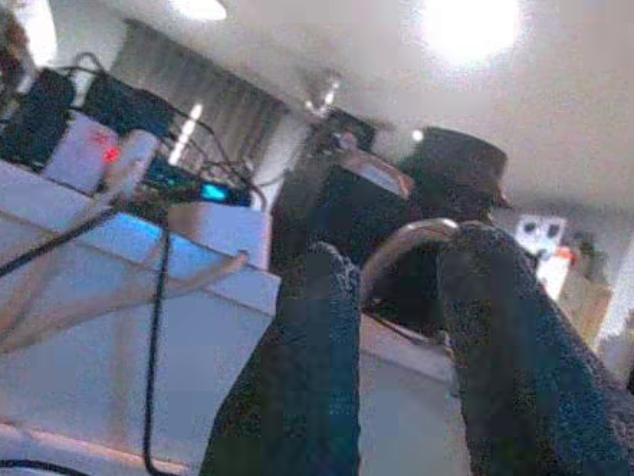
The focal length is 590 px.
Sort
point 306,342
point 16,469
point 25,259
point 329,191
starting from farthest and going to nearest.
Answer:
1. point 329,191
2. point 16,469
3. point 25,259
4. point 306,342

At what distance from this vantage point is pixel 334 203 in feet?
2.267

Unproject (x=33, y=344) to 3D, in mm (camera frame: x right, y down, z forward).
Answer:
(-227, 86, 484)

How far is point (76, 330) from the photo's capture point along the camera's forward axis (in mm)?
494

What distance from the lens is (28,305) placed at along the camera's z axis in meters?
0.475

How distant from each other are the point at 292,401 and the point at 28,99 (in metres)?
0.531

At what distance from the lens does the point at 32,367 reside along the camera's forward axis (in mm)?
488

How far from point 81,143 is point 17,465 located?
0.894 feet

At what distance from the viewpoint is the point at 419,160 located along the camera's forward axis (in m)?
0.810

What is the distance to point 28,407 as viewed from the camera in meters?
0.495

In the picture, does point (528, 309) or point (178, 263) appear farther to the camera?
point (178, 263)

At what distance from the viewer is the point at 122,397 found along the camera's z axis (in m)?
0.514

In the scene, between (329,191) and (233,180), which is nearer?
(233,180)

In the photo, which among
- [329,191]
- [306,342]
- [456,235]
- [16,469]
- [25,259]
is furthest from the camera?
[329,191]

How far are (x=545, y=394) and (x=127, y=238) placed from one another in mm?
462

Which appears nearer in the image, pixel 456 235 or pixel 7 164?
pixel 456 235

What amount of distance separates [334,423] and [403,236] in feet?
1.470

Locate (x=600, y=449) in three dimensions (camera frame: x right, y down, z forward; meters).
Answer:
(0.029, 0.022, 0.057)

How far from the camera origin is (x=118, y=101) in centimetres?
53.4

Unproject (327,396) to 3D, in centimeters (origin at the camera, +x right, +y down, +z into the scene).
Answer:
(0.1, 1.8, 6.6)

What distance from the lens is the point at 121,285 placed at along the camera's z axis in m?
0.502

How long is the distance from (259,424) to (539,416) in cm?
3.1
